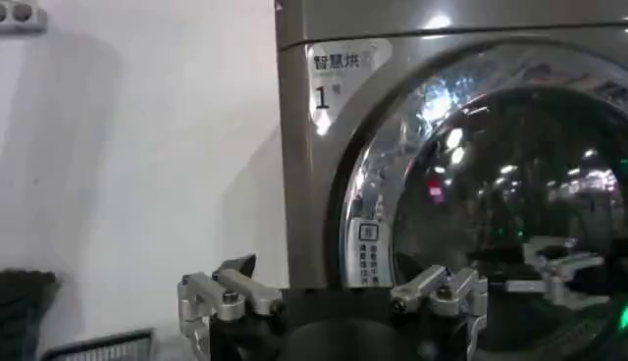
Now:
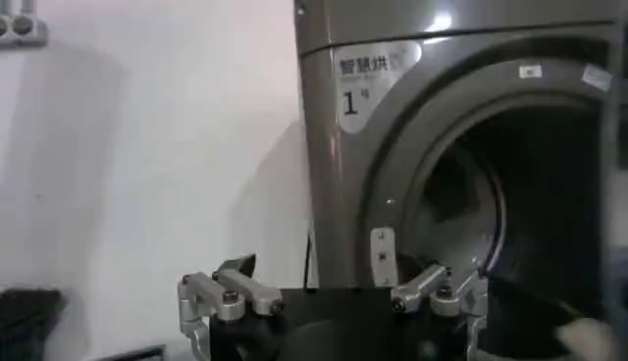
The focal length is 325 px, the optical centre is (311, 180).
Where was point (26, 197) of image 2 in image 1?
[24, 182]
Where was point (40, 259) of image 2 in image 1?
[36, 243]
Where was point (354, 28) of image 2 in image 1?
[329, 26]
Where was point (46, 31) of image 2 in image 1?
[46, 19]
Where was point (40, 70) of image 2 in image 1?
[39, 57]
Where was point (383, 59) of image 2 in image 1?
[355, 56]
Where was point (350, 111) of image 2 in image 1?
[322, 105]
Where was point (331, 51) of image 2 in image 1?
[305, 47]
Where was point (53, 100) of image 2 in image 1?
[51, 88]
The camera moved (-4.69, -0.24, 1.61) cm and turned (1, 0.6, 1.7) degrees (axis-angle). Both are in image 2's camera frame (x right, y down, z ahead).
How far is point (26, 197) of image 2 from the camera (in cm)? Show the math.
In image 1: (24, 182)
Lens distortion: small
With the camera's turn undone = (24, 182) rotated by (-1, -0.6, -1.7) degrees = (18, 196)
Shift in x = 18 - 26 = -8 px, too small to triangulate
Depth by eye: about 115.3 cm
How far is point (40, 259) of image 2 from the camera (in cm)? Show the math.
In image 1: (36, 243)
Lens distortion: small
With the camera's turn undone = (36, 243) rotated by (-1, -0.6, -1.7) degrees = (31, 258)
Shift in x = 31 - 40 = -9 px, too small to triangulate
Depth by eye: about 113.2 cm
